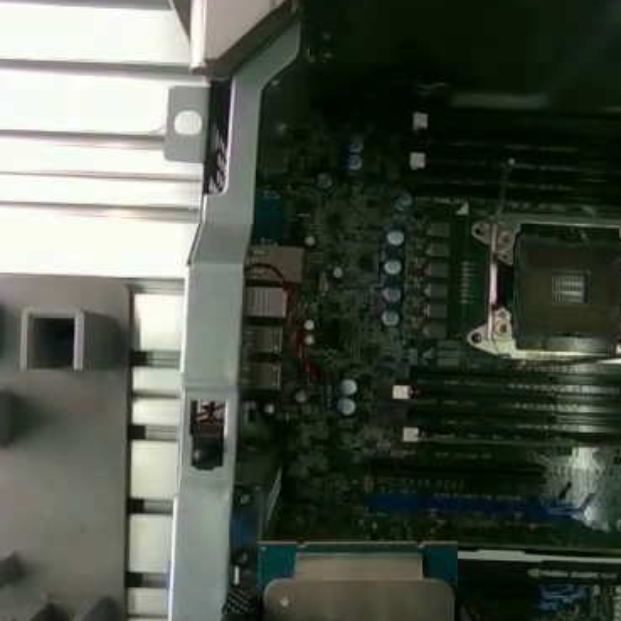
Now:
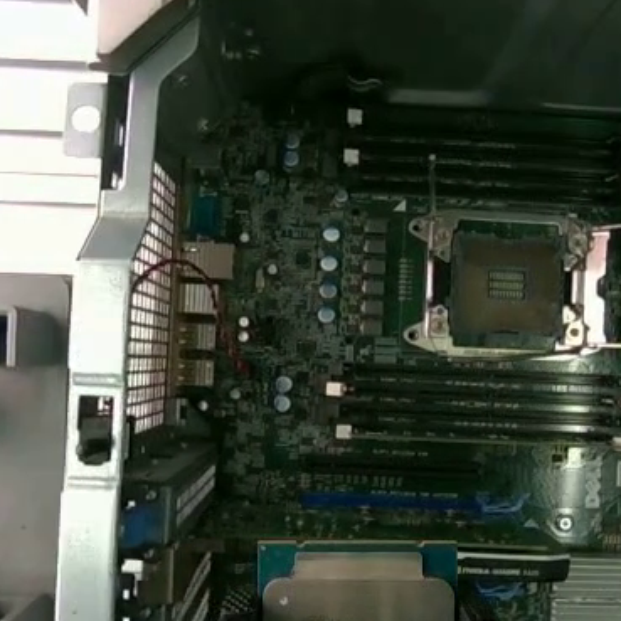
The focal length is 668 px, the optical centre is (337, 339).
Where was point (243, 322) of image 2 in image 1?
[308, 325]
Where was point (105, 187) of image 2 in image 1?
[206, 192]
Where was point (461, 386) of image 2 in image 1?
[524, 389]
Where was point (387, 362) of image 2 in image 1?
[450, 365]
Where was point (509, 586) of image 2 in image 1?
[575, 588]
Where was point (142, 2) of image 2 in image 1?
[250, 8]
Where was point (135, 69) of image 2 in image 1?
[236, 74]
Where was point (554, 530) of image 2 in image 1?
[617, 533]
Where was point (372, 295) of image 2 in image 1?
[436, 298]
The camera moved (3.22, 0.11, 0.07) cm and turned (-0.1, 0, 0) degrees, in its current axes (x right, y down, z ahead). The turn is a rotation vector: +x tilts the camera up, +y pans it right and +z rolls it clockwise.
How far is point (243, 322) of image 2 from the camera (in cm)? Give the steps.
Match in image 1: (308, 325)
Lens distortion: small
With the camera's turn undone = (308, 325) rotated by (0.1, 0, 0) degrees = (308, 324)
Disparity in x = 308 - 243 = 65 px
Pixels from centre = 308 - 337 = -29 px
Depth = (focal length · move right - pixels from centre · move ahead) / disparity = (668 · 3.22 - (-29) · 0.07) / 65 = (2150.96 - (-2.03)) / 65 = 2152.99 / 65 = 33.1 cm
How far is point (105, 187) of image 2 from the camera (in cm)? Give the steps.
Match in image 1: (206, 192)
Lens distortion: small
With the camera's turn undone = (206, 192) rotated by (0.1, 0, 0) degrees = (206, 191)
Disparity in x = 206 - 105 = 101 px
Pixels from centre = 206 - 337 = -131 px
Depth = (focal length · move right - pixels from centre · move ahead) / disparity = (668 · 3.22 - (-131) · 0.07) / 101 = (2150.96 - (-9.17)) / 101 = 2160.13 / 101 = 21.4 cm
